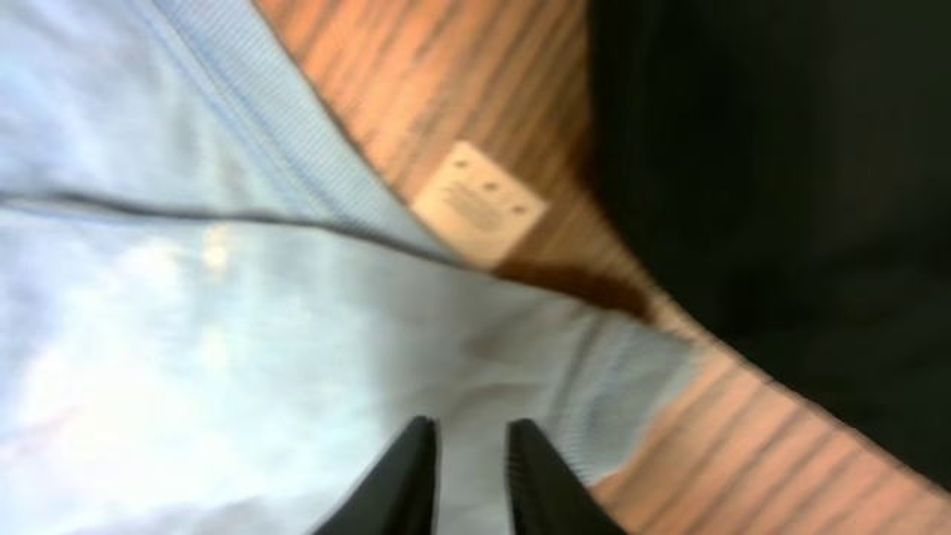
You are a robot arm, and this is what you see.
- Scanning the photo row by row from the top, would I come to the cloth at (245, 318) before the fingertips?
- Yes.
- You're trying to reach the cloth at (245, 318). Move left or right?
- The cloth at (245, 318)? left.
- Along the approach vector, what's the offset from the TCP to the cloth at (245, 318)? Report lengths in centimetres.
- 4 cm.
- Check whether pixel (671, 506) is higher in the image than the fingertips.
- No.
